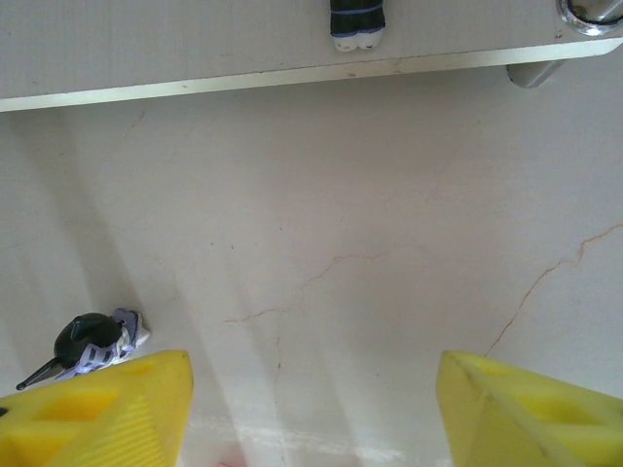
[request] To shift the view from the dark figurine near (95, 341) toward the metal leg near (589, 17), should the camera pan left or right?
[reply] Right.
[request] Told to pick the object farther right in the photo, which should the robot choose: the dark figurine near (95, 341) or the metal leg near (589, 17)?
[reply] The metal leg.
